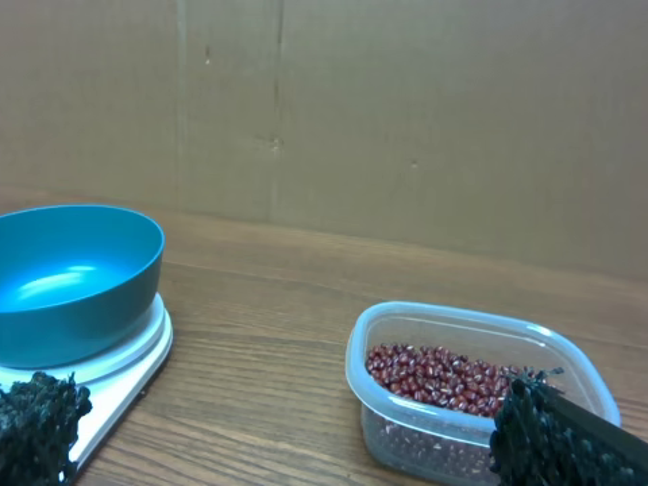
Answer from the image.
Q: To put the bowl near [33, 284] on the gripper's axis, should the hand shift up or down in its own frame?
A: Down.
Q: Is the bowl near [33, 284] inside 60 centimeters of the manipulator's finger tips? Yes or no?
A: Yes.
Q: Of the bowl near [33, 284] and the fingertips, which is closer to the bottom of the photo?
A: The fingertips.
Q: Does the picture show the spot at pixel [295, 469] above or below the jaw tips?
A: Below.
